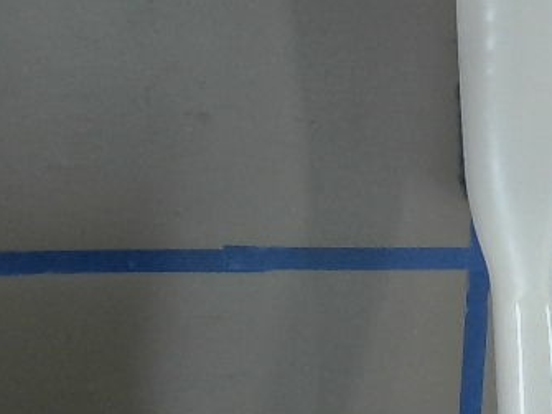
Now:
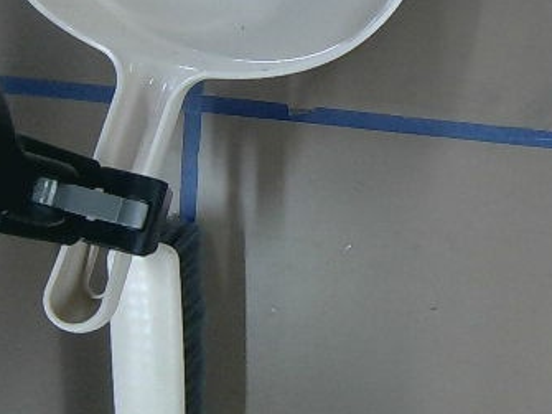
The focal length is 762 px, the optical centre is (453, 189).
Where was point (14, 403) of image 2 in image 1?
[220, 159]
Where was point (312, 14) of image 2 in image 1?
out of view
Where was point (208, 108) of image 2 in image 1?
out of view
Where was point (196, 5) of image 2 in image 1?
out of view
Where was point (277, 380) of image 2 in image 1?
out of view
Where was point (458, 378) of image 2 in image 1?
out of view
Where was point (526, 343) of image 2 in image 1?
out of view
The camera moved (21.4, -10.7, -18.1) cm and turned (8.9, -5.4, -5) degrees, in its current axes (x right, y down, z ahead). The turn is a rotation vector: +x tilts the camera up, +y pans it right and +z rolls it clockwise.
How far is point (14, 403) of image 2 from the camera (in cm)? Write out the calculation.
In image 1: (220, 159)
Lens distortion: small
With the camera's turn undone = (220, 159) rotated by (-8.9, 5.4, 5) degrees = (294, 260)
Parallax in x = 294 - 14 = 280 px
Pixels from centre = 294 - 453 = -159 px
Depth = (focal length * move right - pixels from centre * move ahead) / parallax = (762 * 21.4 - (-159) * (-18.1)) / 280 = (16306.8 - 2877.9) / 280 = 13428.9 / 280 = 48.0 cm
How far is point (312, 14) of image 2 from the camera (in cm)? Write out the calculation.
In image 1: out of view, so can't triangulate
Depth: about 43.3 cm
